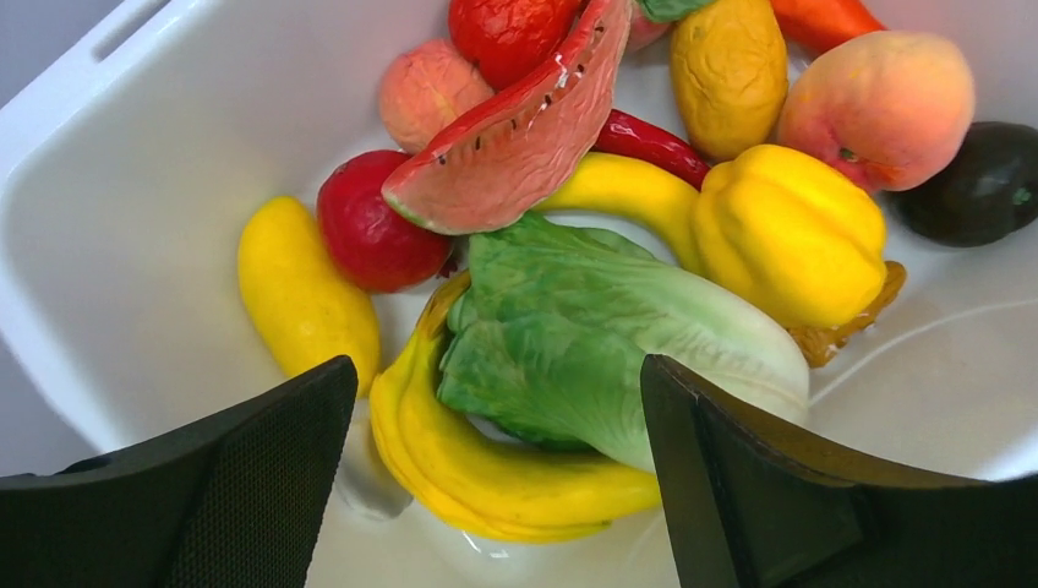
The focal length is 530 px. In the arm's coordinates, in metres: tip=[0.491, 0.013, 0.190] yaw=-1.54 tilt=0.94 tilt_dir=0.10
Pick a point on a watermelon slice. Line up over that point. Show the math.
Watermelon slice: at (498, 159)
Spot straight below the gripper: (518, 356)
Offset right in the image ~ -0.010 m
Offset up in the image ~ 0.087 m
Image right, in the arm's axes = (cos(yaw), sin(yaw)) = (cos(-1.54), sin(-1.54)) = (0.031, -1.000)
Image up, in the arm's axes = (-sin(yaw), cos(yaw)) = (1.000, 0.031)
Move = offset right * image right + offset up * image up = -0.010 * (0.031, -1.000) + 0.087 * (1.000, 0.031) = (0.087, 0.013) m
New position = tip + move = (0.491, 0.013) + (0.087, 0.013) = (0.578, 0.026) m
Distance to move = sqrt(0.087**2 + 0.013**2) = 0.088 m
Lined up already (within 0.02 m)? 0.088 >= 0.02, so no
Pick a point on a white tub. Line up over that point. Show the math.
White tub: at (189, 121)
Spot straight below the gripper: (518, 356)
Offset right in the image ~ -0.139 m
Offset up in the image ~ 0.098 m
Image right, in the arm's axes = (cos(yaw), sin(yaw)) = (cos(-1.54), sin(-1.54)) = (0.031, -1.000)
Image up, in the arm's axes = (-sin(yaw), cos(yaw)) = (1.000, 0.031)
Move = offset right * image right + offset up * image up = -0.139 * (0.031, -1.000) + 0.098 * (1.000, 0.031) = (0.094, 0.142) m
New position = tip + move = (0.491, 0.013) + (0.094, 0.142) = (0.585, 0.155) m
Distance to move = sqrt(0.094**2 + 0.142**2) = 0.170 m
Lined up already (within 0.02 m)? 0.170 >= 0.02, so no
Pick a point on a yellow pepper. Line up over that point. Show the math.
Yellow pepper: at (780, 232)
Spot straight below the gripper: (518, 356)
Offset right in the image ~ 0.115 m
Offset up in the image ~ 0.053 m
Image right, in the arm's axes = (cos(yaw), sin(yaw)) = (cos(-1.54), sin(-1.54)) = (0.031, -1.000)
Image up, in the arm's axes = (-sin(yaw), cos(yaw)) = (1.000, 0.031)
Move = offset right * image right + offset up * image up = 0.115 * (0.031, -1.000) + 0.053 * (1.000, 0.031) = (0.057, -0.113) m
New position = tip + move = (0.491, 0.013) + (0.057, -0.113) = (0.548, -0.100) m
Distance to move = sqrt(0.057**2 + (-0.113)**2) = 0.127 m
Lined up already (within 0.02 m)? 0.127 >= 0.02, so no
